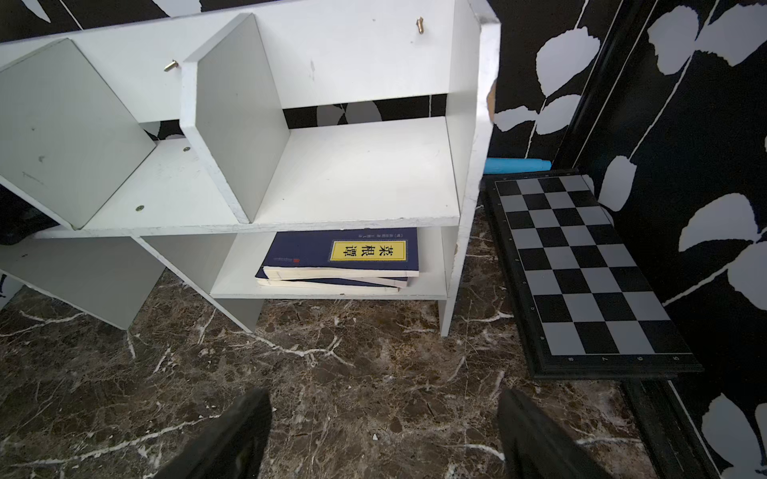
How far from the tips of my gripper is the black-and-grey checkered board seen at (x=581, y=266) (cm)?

About 44 cm

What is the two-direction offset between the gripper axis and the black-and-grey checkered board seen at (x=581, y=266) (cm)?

Right: 30 cm, down: 12 cm

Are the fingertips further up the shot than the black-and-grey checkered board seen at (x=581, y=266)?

No

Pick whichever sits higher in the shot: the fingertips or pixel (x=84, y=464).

The fingertips

